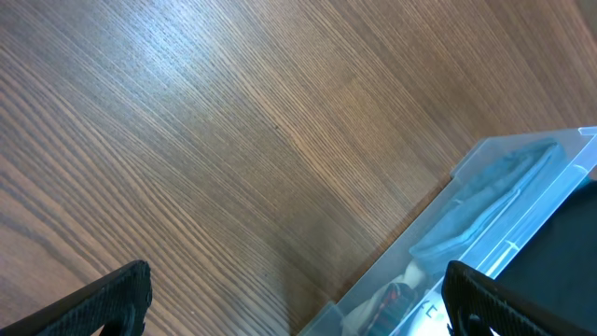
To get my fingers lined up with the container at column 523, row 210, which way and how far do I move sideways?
About 0.170 meters to the right, I think.
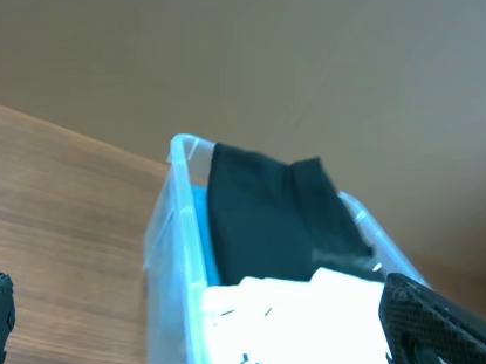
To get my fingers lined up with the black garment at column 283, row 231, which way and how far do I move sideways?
About 0.082 meters to the right, I think.
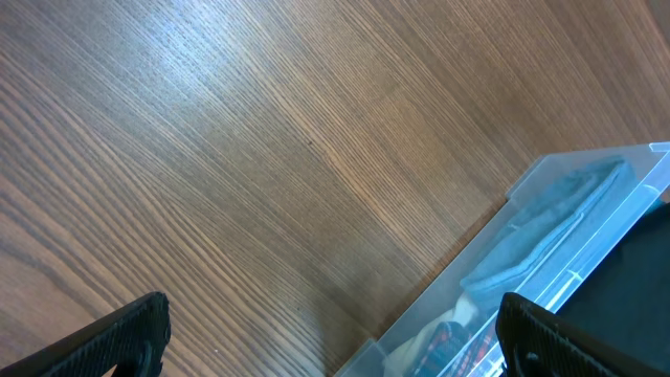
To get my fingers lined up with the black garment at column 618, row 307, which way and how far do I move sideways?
About 0.218 meters to the right, I think.
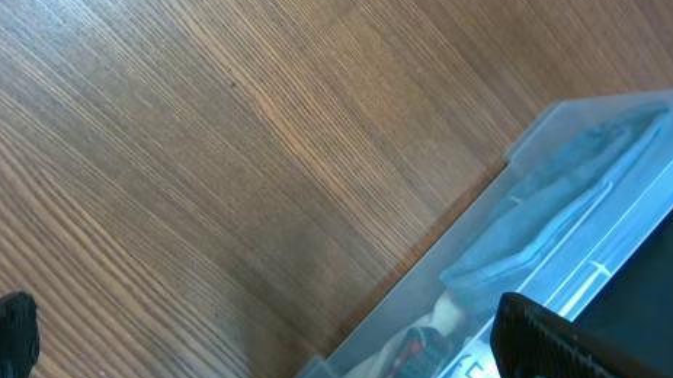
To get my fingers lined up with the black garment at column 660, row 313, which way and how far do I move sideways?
About 0.218 meters to the right, I think.
